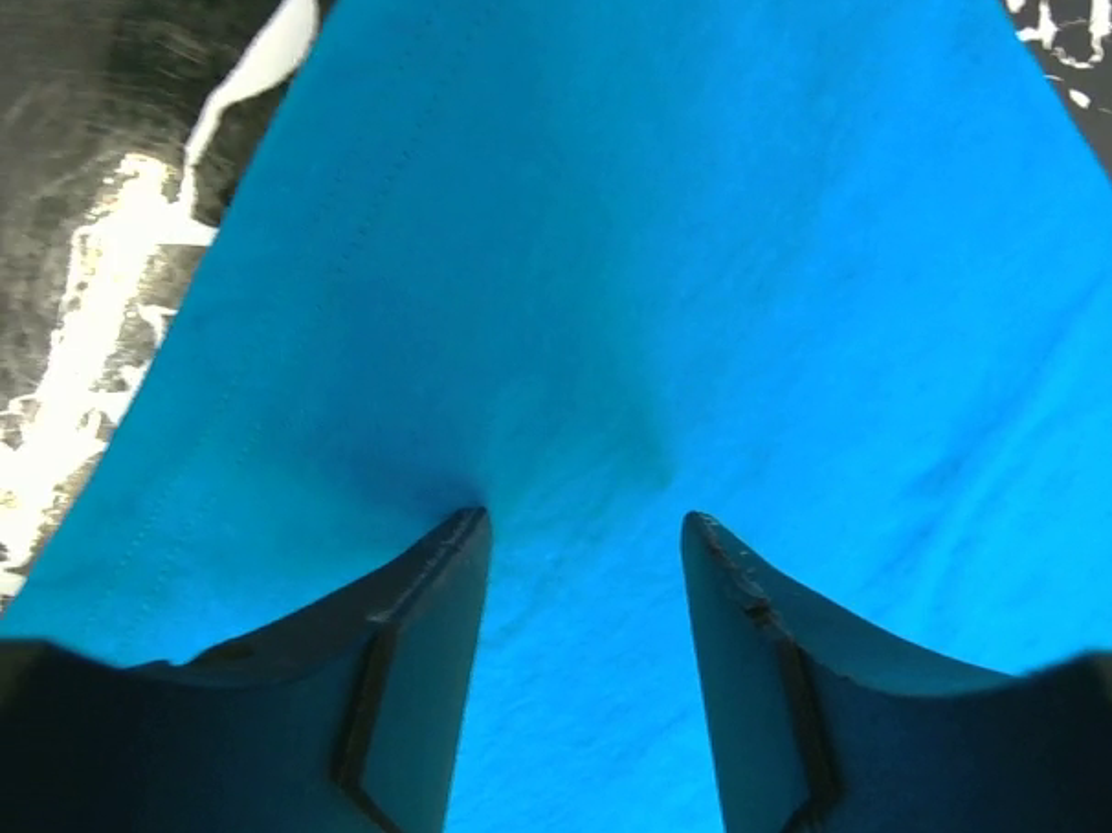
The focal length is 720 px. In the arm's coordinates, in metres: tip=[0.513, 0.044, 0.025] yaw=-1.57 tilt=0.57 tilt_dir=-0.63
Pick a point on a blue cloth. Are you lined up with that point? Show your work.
Blue cloth: at (593, 265)
Where the gripper would land: (567, 509)
Gap right in the picture ≈ 0.005 m
Gap up in the picture ≈ 0.053 m
Picture right, in the arm's axes = (cos(yaw), sin(yaw)) = (cos(-1.57), sin(-1.57)) = (0.001, -1.000)
Picture up, in the arm's axes = (-sin(yaw), cos(yaw)) = (1.000, 0.001)
Move = gap right × picture right + gap up × picture up = 0.005 × (0.001, -1.000) + 0.053 × (1.000, 0.001) = (0.053, -0.005) m
Goal = tip + move = (0.513, 0.044) + (0.053, -0.005) = (0.566, 0.039) m
Distance to move = √(0.053² + (-0.005)²) = 0.053 m
Lined up (within 0.02 m)? 0.053 ≥ 0.02, so no
